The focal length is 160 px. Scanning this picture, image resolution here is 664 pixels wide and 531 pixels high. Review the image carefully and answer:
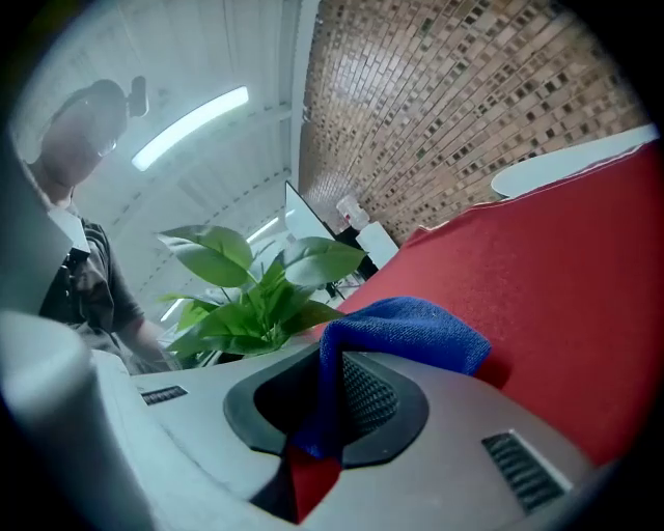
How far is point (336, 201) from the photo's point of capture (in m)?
2.86

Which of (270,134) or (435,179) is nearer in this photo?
(435,179)

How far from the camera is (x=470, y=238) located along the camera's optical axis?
9.37 inches

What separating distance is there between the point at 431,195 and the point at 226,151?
314.3cm

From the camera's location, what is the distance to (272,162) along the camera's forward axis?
311.7 cm

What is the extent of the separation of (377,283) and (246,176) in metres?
3.84

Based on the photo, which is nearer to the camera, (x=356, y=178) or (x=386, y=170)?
(x=386, y=170)

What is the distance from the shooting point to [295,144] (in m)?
2.52

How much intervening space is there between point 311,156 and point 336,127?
97.3 cm

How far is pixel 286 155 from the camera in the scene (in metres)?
3.18

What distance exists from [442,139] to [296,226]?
2222 millimetres

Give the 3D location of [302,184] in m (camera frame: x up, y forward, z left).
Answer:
(1.984, 3.510, 0.668)

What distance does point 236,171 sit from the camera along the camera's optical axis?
263.4cm

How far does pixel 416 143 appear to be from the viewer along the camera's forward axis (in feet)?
3.47

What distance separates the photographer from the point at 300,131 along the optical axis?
6.956ft

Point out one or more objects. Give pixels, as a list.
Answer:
- plant (253, 300)
- folded blue cloth (404, 330)

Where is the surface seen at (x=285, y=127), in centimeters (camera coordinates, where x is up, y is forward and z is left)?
(269.1, 238.6, 85.4)

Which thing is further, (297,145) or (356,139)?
(297,145)
